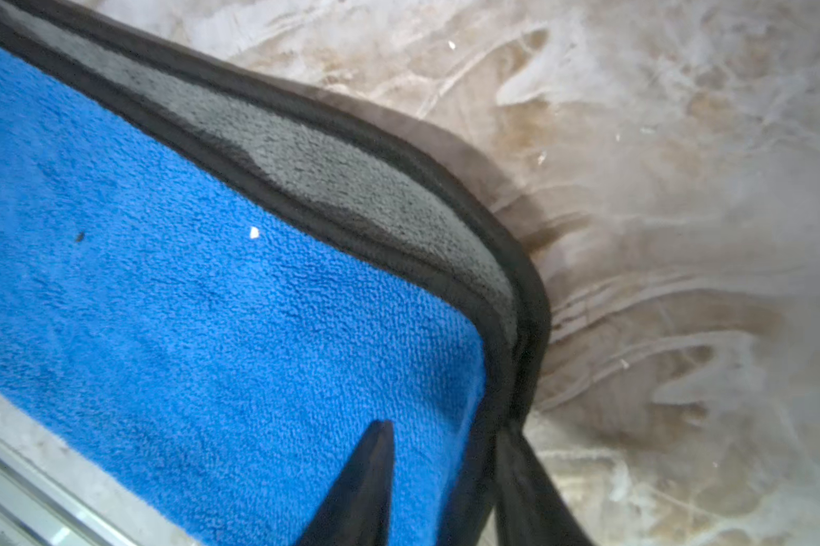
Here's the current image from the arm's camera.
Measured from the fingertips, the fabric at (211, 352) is nine centimetres away.
